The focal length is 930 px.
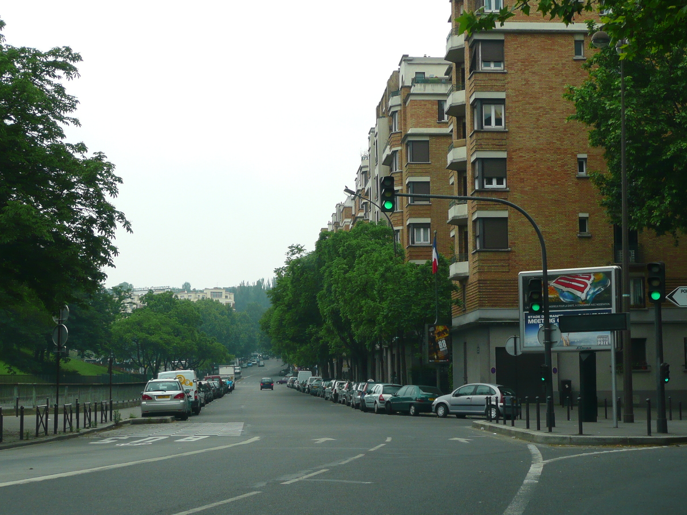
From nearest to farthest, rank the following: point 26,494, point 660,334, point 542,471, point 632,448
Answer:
point 26,494
point 542,471
point 632,448
point 660,334

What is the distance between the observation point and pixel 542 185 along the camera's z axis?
4607cm

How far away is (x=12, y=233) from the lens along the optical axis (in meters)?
21.6

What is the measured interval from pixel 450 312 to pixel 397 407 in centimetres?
1162

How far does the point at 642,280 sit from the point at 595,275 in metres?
20.3

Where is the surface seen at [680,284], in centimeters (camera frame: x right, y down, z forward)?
(1659, 131, 4509)

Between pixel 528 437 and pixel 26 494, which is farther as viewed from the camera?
pixel 528 437

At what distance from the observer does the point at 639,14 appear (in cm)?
1196

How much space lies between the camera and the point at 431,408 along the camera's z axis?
1577 inches

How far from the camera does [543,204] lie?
46004mm

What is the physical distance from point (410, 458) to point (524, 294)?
50.2ft

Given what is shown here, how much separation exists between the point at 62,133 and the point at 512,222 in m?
25.5

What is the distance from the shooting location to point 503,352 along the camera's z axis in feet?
151

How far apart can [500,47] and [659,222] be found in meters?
16.1

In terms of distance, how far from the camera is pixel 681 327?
44630mm

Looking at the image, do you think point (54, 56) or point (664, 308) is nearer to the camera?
point (54, 56)

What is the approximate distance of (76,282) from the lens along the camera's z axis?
2619cm

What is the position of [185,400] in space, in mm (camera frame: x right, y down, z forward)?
(-6415, 5797, 37830)

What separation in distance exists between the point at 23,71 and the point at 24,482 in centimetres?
1497

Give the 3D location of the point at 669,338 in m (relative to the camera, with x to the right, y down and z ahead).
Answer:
(15.82, 3.93, 44.46)

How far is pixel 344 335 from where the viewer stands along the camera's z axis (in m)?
70.7

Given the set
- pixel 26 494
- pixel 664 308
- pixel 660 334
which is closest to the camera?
pixel 26 494
